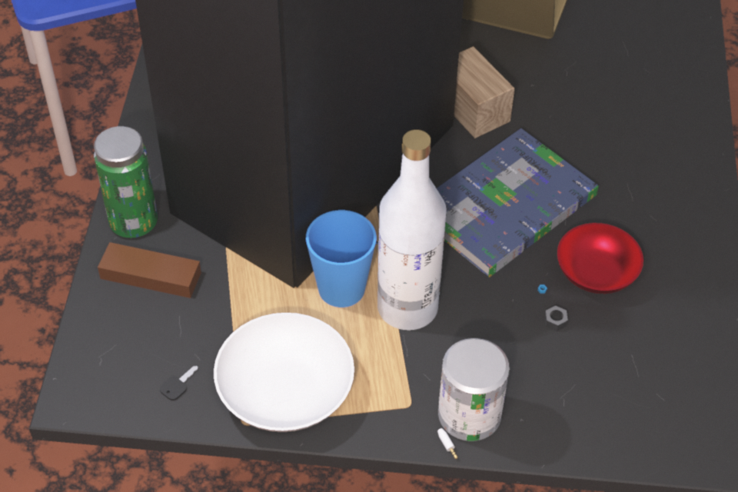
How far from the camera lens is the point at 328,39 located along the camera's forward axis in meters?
1.46

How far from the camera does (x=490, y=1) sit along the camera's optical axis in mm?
1945

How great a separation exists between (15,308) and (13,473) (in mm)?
387

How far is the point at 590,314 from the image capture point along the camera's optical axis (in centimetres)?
168.6

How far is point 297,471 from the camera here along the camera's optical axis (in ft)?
8.43

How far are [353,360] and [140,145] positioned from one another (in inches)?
14.48

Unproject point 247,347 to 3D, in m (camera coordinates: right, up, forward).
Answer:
(-0.145, -0.122, 1.627)

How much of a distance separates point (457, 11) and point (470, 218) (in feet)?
0.87

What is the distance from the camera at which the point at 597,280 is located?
171.5cm

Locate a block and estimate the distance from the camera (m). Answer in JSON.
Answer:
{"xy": [149, 270], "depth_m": 1.693}

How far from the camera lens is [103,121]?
3132mm

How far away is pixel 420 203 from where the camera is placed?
4.934 feet

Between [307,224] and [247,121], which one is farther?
[307,224]

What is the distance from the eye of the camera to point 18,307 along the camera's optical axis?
2801 mm

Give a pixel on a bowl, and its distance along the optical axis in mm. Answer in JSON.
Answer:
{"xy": [600, 257], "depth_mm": 1737}

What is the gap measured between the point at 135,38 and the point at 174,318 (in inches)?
69.53

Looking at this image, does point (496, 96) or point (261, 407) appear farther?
point (496, 96)

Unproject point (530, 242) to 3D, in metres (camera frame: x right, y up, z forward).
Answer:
(0.209, 0.004, 1.748)

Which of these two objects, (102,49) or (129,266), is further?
(102,49)
